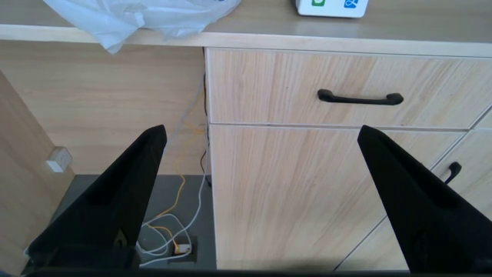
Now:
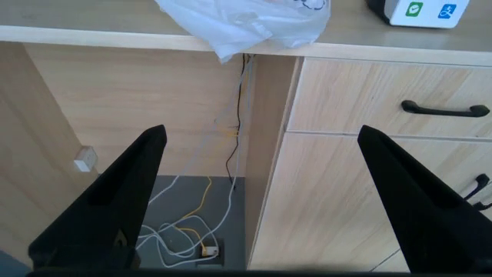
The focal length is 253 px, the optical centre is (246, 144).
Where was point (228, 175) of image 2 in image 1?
[203, 173]
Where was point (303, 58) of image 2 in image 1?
[205, 48]
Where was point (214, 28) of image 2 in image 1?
[92, 19]
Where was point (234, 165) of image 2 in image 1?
[208, 163]
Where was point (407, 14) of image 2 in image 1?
[313, 3]
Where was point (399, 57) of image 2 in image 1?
[300, 45]
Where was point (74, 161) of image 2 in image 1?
[47, 162]
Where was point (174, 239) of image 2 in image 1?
[148, 238]
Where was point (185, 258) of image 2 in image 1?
[158, 256]
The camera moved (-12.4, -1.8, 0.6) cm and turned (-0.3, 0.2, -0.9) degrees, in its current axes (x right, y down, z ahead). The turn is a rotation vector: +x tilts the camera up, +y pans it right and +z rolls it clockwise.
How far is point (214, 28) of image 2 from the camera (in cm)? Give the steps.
In image 1: (92, 19)
Lens distortion: small
Corrected for the turn = (92, 19) rotated by (0.3, -0.2, 0.9) degrees = (92, 15)
Parallax in x = 92 - 214 = -122 px
Pixels from centre = 92 - 246 = -154 px
Depth = (focal length * move right - pixels from centre * move ahead) / parallax = (253 * (-12.4) - (-154) * 0.6) / (-122) = (-3137.2 - (-92.4)) / (-122) = -3044.8 / (-122) = 25.0 cm
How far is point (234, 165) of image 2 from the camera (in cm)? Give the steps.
In image 1: (208, 163)
Lens distortion: small
Corrected for the turn = (208, 163) rotated by (0.3, -0.2, 0.9) degrees = (207, 161)
Parallax in x = 207 - 234 = -27 px
Pixels from centre = 207 - 246 = -39 px
Depth = (focal length * move right - pixels from centre * move ahead) / parallax = (253 * (-12.4) - (-39) * 0.6) / (-27) = (-3137.2 - (-23.4)) / (-27) = -3113.8 / (-27) = 115.3 cm
